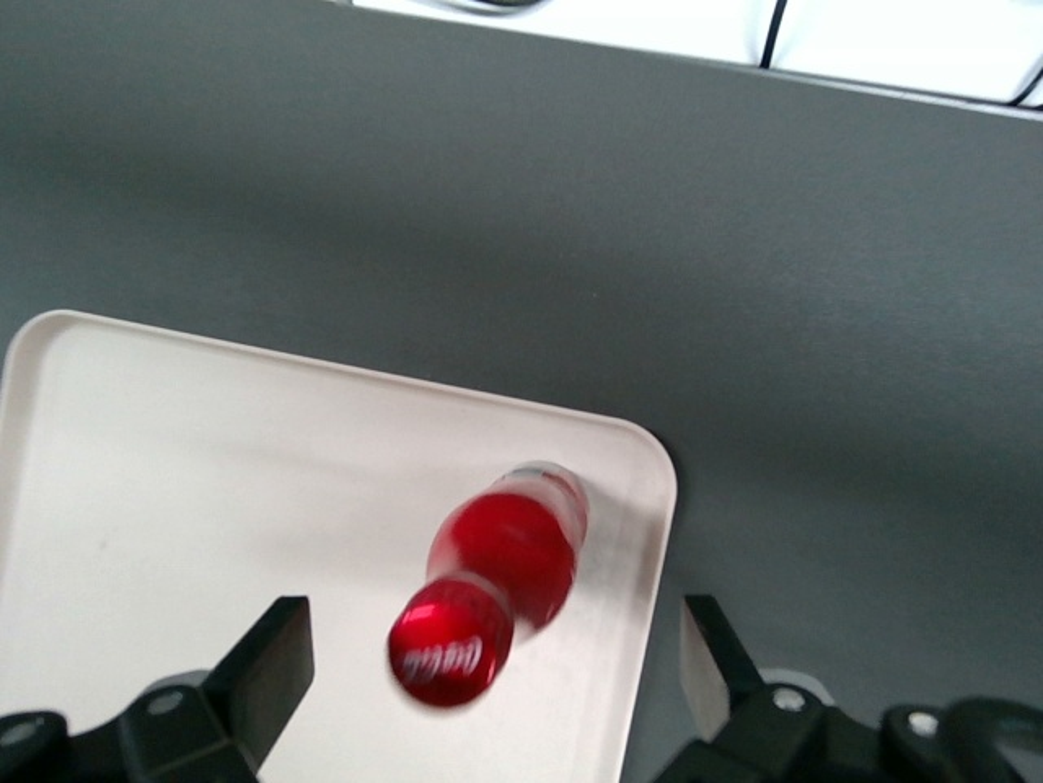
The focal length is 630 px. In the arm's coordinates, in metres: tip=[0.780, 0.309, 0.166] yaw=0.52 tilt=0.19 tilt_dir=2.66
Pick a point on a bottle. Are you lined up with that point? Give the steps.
Bottle: at (506, 550)
Going straight down, the gripper lands at: (494, 599)
Offset right in the image ≈ -0.002 m
Offset up in the image ≈ 0.004 m
Image right, in the arm's axes = (cos(yaw), sin(yaw)) = (cos(0.52), sin(0.52)) = (0.868, 0.497)
Image up, in the arm's axes = (-sin(yaw), cos(yaw)) = (-0.497, 0.868)
Move = offset right * image right + offset up * image up = -0.002 * (0.868, 0.497) + 0.004 * (-0.497, 0.868) = (-0.004, 0.002) m
Goal = tip + move = (0.780, 0.309) + (-0.004, 0.002) = (0.776, 0.311) m
Distance to move = sqrt((-0.004)^2 + 0.002^2) = 0.004 m
Lined up (within 0.02 m)? 0.004 < 0.02, so yes
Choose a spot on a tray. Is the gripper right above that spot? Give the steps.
Tray: at (189, 480)
Going straight down, the gripper lands at: (494, 599)
Offset right in the image ≈ -0.201 m
Offset up in the image ≈ 0.014 m
Image right, in the arm's axes = (cos(yaw), sin(yaw)) = (cos(0.52), sin(0.52)) = (0.868, 0.497)
Image up, in the arm's axes = (-sin(yaw), cos(yaw)) = (-0.497, 0.868)
Move = offset right * image right + offset up * image up = -0.201 * (0.868, 0.497) + 0.014 * (-0.497, 0.868) = (-0.181, -0.088) m
Goal = tip + move = (0.780, 0.309) + (-0.181, -0.088) = (0.599, 0.221) m
Distance to move = sqrt((-0.181)^2 + (-0.088)^2) = 0.201 m
Lined up (within 0.02 m)? 0.201 >= 0.02, so no
